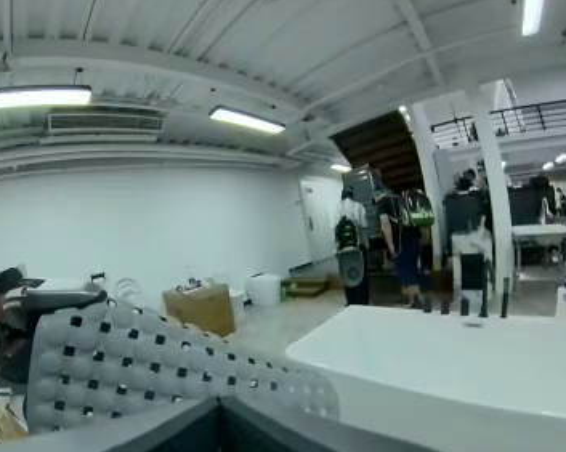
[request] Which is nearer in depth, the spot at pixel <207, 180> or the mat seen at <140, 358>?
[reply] The mat seen at <140, 358>
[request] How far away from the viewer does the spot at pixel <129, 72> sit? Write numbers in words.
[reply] One hundred eighty-eight centimetres
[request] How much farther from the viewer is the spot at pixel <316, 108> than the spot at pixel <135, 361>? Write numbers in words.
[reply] Three hundred fifty-two centimetres
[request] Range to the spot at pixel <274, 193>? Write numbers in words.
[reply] Five hundred twenty centimetres
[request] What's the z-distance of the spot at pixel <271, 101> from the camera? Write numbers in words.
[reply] Two hundred ninety-one centimetres
